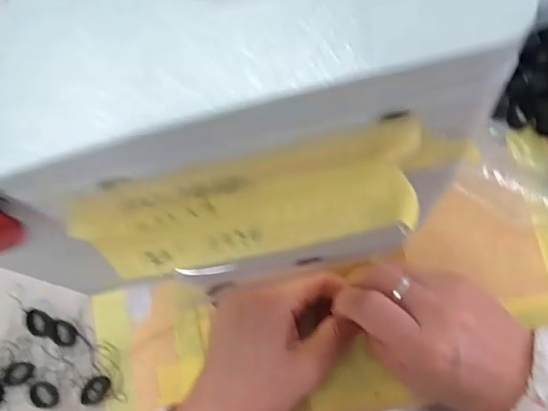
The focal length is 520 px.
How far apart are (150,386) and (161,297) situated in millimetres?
61

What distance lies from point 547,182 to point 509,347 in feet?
0.44

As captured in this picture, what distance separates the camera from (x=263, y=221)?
0.13m

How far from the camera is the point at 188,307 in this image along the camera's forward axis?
348 millimetres

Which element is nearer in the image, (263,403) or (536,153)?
(263,403)

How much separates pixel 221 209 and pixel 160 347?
0.24m

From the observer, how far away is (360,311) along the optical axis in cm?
25.4

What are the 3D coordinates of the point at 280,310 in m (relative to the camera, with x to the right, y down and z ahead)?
(0.004, 0.059, 0.282)

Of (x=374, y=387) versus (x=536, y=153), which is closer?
(x=374, y=387)

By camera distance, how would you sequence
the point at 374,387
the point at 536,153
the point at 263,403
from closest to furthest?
the point at 263,403
the point at 374,387
the point at 536,153

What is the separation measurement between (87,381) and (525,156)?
32.8cm

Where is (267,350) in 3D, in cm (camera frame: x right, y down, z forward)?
(-0.3, 8.0, 27.5)

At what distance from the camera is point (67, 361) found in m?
0.35

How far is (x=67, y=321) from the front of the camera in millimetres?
358

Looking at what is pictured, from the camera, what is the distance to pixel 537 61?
0.35 meters

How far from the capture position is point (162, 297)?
0.35 metres

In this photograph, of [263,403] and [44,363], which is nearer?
[263,403]

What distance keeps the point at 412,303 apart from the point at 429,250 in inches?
3.39

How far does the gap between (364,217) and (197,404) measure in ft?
0.62

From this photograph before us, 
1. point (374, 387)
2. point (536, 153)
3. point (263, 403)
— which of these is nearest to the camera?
point (263, 403)

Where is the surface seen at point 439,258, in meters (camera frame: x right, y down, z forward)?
(0.107, 0.036, 0.331)

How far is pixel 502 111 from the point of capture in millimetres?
351

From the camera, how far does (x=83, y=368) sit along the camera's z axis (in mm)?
343
